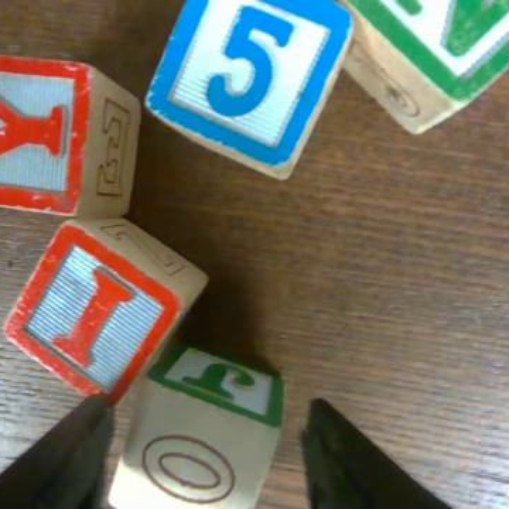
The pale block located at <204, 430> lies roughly 0.2 centimetres from the fingertips.
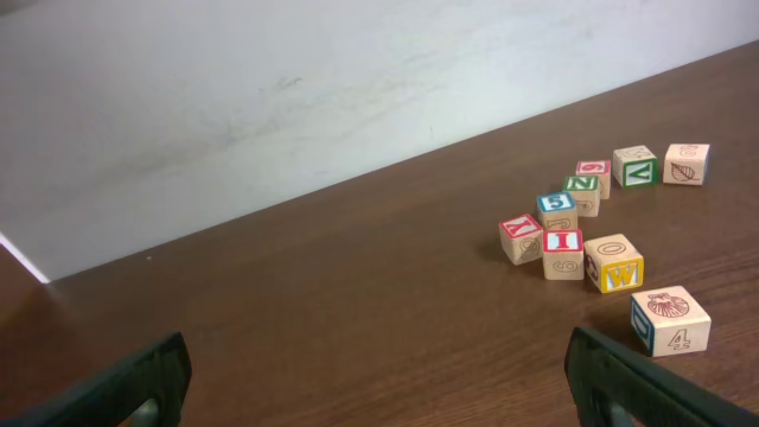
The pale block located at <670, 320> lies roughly 22.8 centimetres from the fingertips.
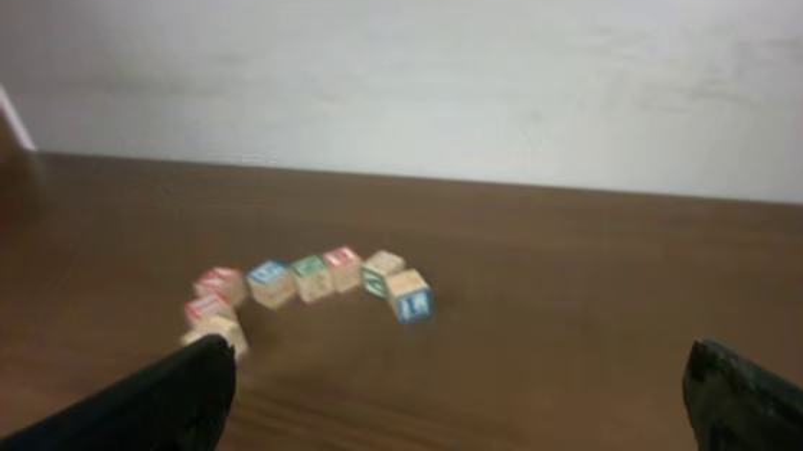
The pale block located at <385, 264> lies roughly 36.9 centimetres from the fingertips.
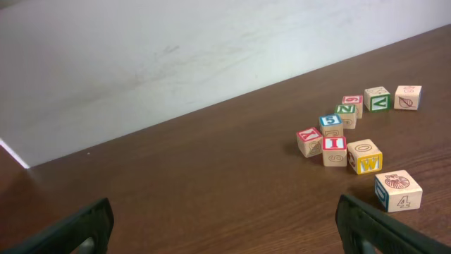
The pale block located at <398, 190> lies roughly 22.8 centimetres from the fingertips.
